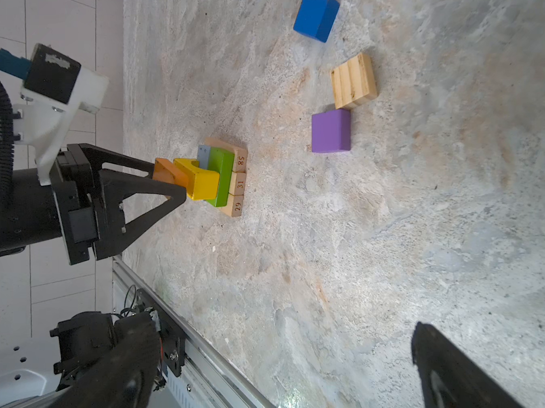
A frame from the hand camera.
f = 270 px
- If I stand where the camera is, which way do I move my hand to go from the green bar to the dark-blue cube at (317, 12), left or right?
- right
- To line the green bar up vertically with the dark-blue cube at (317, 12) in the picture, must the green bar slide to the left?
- no
